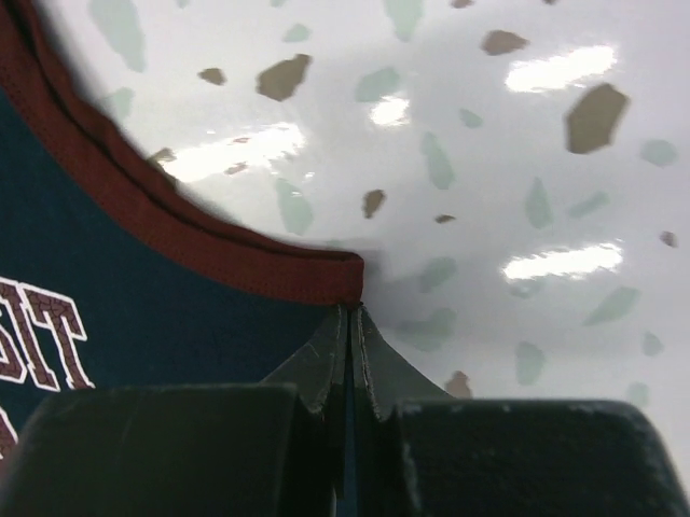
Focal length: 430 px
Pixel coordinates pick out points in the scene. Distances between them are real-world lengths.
Euclidean the spot at 485,155–the spot at 522,84	0.021 m
estimated 3D distance, the spot at 80,108 to the spot at 248,321	0.094 m
dist the spot at 574,71 to the spot at 511,327	0.080 m
the spot at 254,58 z-depth	0.131 m
range to the spot at 574,71	0.115 m
depth of the spot at 80,108	0.145 m
the spot at 485,155 distance from viewpoint	0.126 m
the spot at 511,327 depth value	0.143 m
